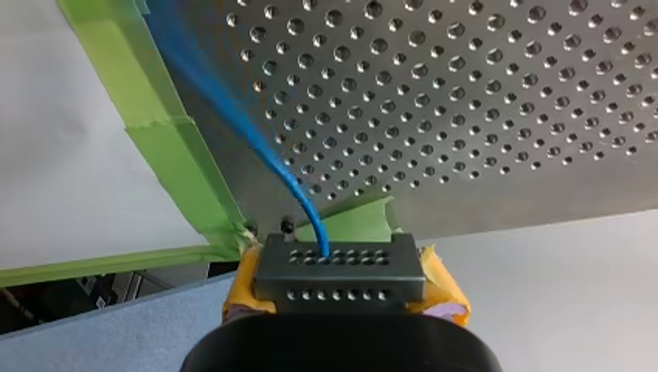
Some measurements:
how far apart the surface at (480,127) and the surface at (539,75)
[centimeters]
The distance is about 4.5 centimeters.

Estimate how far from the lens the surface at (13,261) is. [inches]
About 16.2 inches from the camera.

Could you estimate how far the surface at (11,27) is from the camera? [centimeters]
Approximately 24.5 centimeters.

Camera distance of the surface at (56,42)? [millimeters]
Approximately 250 millimeters.

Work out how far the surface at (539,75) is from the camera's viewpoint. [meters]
Roughly 0.264 meters from the viewpoint.

